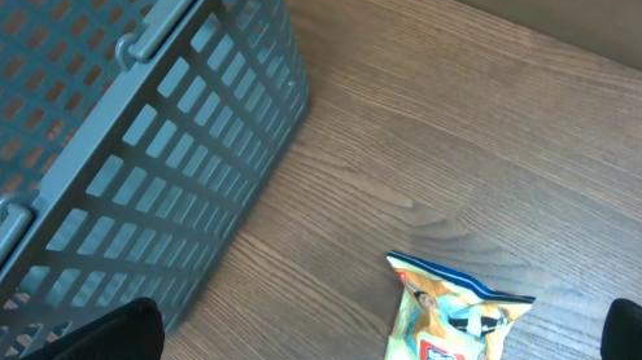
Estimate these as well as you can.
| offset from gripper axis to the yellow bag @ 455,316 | right 6.9 cm and down 19.1 cm |
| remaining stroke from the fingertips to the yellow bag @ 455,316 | 19.4 cm |
